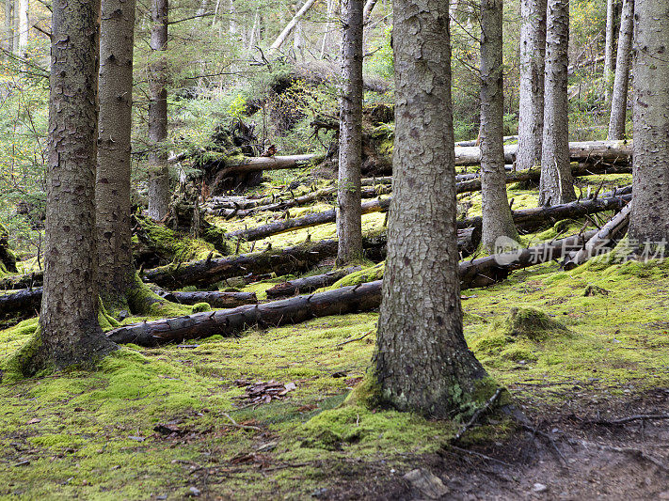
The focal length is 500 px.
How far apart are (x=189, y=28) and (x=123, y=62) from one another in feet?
21.5

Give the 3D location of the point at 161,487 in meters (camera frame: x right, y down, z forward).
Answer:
(-0.87, 1.19, 2.48)

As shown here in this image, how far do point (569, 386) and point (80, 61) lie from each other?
16.0ft

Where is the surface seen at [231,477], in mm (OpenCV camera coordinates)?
(-533, 1178, 2574)

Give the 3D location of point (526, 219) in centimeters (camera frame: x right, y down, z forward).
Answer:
(381, -62, 993)

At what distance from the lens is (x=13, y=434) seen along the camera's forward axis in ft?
10.8

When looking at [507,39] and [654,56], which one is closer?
[654,56]

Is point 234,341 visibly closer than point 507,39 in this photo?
Yes

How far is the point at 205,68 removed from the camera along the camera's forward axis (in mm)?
12014

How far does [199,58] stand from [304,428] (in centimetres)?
1019

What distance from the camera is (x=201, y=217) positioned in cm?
1059

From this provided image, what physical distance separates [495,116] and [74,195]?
631cm

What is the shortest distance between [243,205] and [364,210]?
5103 mm

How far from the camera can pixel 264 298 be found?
796cm

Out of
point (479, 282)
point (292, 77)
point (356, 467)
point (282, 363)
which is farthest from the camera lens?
point (292, 77)

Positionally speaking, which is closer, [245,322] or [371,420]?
[371,420]

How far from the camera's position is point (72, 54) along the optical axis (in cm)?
438

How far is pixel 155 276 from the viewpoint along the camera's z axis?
8816 millimetres

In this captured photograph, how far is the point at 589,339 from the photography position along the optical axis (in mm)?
4656

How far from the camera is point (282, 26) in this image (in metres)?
34.6

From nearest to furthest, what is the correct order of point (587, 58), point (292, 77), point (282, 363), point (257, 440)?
point (257, 440) < point (282, 363) < point (292, 77) < point (587, 58)

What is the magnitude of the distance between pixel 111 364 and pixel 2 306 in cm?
401

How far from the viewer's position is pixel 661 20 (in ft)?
23.2
